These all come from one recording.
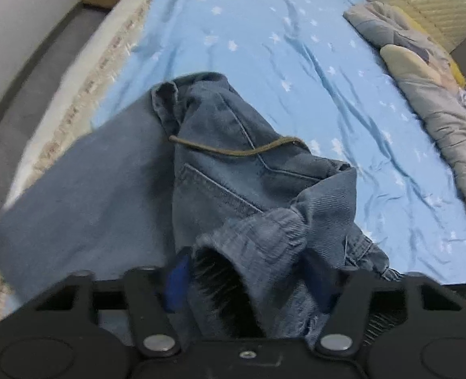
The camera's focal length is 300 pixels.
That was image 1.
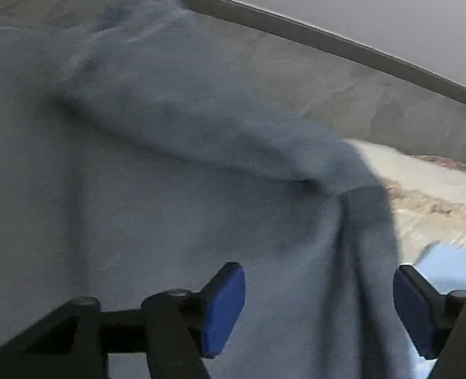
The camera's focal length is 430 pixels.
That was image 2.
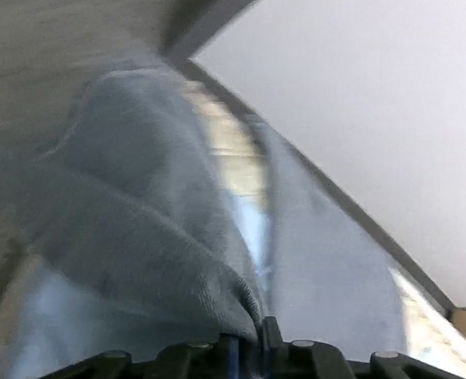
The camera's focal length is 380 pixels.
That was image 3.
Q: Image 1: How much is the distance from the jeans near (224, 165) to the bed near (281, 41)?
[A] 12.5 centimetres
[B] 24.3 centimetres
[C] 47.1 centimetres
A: C
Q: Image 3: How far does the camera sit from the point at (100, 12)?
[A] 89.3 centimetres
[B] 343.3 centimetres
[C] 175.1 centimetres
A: A
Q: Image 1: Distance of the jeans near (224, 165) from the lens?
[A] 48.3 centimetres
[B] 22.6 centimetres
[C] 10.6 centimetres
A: B
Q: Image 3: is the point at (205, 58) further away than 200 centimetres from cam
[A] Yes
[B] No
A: B
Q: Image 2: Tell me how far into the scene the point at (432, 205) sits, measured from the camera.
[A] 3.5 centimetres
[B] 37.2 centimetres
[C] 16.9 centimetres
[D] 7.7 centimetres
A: B
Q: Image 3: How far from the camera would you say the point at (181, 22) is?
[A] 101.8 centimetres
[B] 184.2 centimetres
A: A
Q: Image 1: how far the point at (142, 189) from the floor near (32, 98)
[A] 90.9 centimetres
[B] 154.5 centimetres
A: A
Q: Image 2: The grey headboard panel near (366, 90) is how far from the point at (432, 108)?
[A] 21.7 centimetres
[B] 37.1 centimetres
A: A
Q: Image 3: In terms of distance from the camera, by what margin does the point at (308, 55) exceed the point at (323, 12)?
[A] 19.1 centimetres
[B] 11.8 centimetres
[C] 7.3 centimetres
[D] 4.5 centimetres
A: B
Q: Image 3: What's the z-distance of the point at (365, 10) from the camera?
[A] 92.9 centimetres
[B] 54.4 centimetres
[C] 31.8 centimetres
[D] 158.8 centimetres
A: B
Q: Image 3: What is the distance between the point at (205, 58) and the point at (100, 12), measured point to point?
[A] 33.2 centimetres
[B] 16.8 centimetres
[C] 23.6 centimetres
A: A
